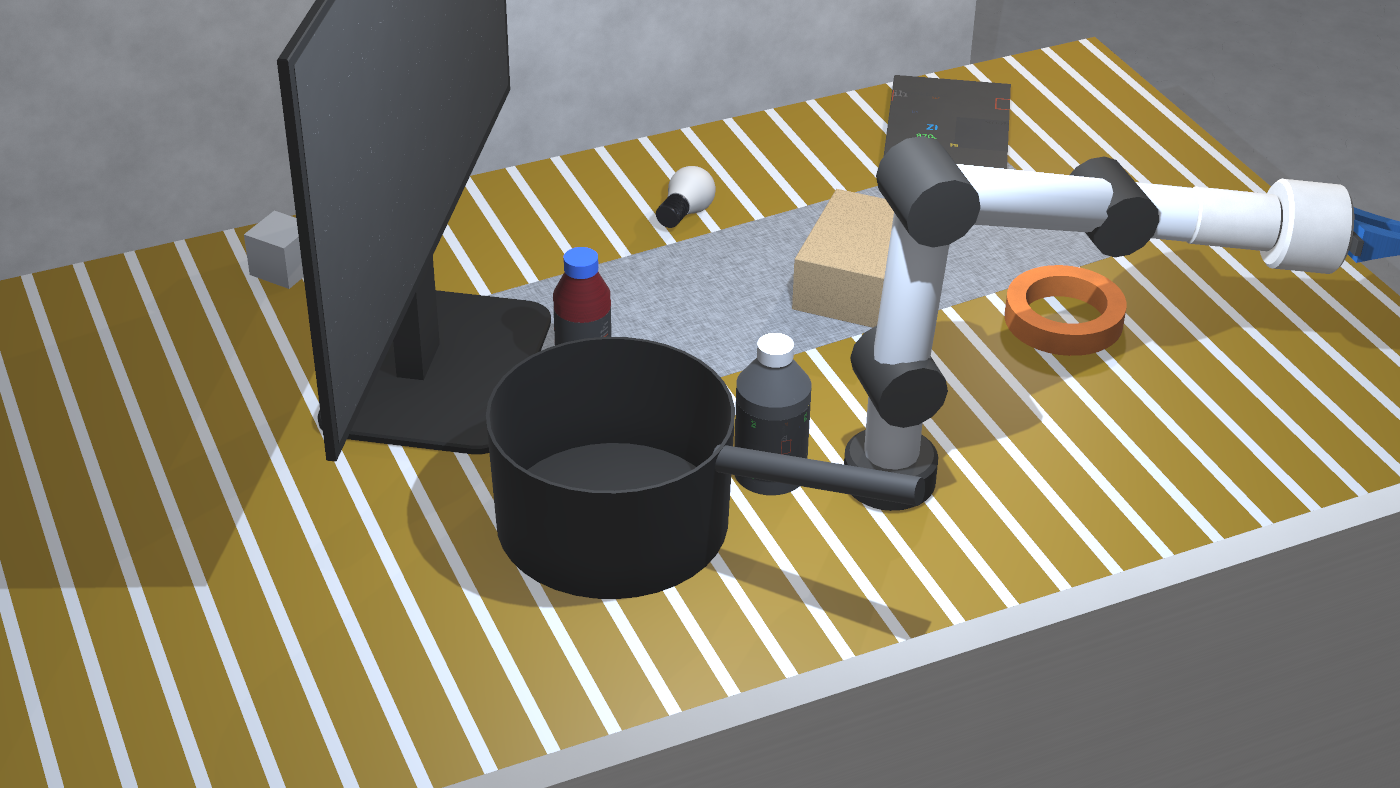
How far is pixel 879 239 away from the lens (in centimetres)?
203.8

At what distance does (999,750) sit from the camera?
47.78 inches

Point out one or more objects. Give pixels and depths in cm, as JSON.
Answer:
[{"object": "bottle", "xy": [773, 408], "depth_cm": 178.1}, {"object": "pot", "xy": [626, 443], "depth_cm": 188.5}]

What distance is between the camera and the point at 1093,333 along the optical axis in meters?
1.986

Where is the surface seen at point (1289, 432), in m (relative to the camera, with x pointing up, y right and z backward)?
(-0.034, 0.520, -1.915)

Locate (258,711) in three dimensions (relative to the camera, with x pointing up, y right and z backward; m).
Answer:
(-0.240, -0.333, -1.639)

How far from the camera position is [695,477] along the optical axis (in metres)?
1.691

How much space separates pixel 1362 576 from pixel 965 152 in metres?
1.049

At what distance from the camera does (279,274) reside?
2060 mm

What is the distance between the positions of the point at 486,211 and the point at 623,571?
1.893ft

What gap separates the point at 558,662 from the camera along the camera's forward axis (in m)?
1.683

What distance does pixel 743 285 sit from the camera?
2.079m

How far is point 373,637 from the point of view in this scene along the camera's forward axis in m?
1.702

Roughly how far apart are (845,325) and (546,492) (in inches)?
17.91

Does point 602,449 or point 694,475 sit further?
point 602,449

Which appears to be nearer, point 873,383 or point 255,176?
point 873,383

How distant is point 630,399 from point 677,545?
0.593 feet
